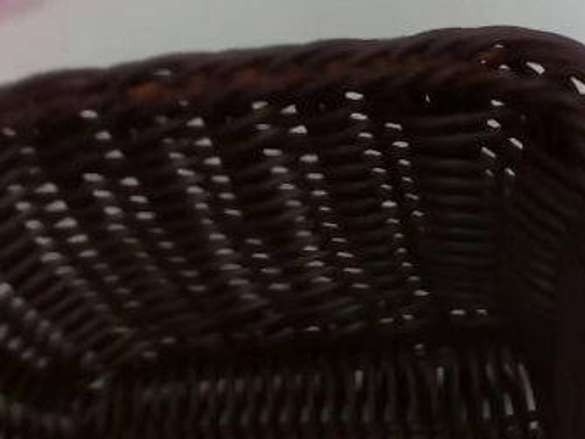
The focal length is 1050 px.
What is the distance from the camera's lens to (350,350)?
35.6 centimetres

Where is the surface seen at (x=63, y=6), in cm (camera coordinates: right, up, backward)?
(-9.1, 8.5, -43.2)

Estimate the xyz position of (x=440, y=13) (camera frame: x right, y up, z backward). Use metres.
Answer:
(0.062, 0.086, -0.439)

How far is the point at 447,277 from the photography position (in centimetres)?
33.6

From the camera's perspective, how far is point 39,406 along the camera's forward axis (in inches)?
13.55

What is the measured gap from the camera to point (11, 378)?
334mm

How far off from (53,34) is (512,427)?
9.16 inches

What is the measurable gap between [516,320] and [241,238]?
0.095m

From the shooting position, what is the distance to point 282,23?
43.2 cm

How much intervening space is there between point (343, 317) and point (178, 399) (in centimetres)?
6.0

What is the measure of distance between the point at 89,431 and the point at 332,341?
84mm

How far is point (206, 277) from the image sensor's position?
13.13 inches

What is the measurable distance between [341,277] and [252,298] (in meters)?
0.030

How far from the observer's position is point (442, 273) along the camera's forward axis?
33.6 cm

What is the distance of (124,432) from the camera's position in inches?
13.61

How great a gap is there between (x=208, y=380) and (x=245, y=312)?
2.6 cm

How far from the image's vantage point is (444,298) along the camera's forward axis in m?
0.347

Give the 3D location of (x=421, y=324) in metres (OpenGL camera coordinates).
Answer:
(0.044, -0.036, -0.357)
